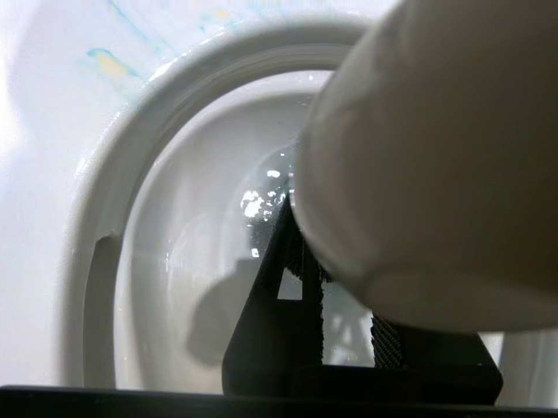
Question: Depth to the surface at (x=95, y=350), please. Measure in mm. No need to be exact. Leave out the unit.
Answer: 234

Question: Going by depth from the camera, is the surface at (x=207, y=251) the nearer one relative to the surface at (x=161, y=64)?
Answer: No.

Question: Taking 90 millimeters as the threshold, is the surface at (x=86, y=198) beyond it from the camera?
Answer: Yes.

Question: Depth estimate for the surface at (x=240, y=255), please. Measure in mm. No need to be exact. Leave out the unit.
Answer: 349

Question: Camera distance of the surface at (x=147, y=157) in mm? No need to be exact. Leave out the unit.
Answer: 252

